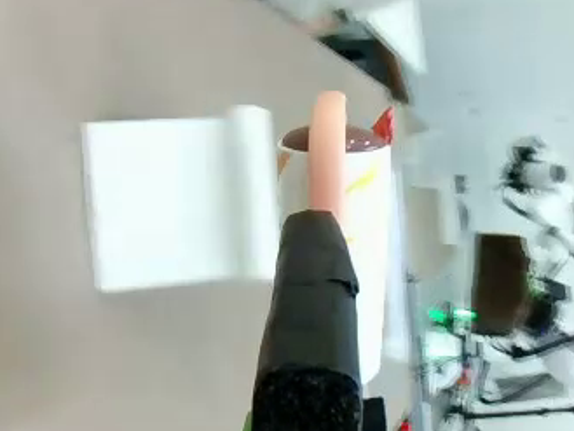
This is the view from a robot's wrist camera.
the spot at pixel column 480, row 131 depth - 150.7 in
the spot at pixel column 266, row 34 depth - 25.5 in
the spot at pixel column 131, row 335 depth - 15.5 in
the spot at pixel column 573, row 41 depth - 141.1 in
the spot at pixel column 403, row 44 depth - 56.6 in
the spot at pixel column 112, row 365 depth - 14.6 in
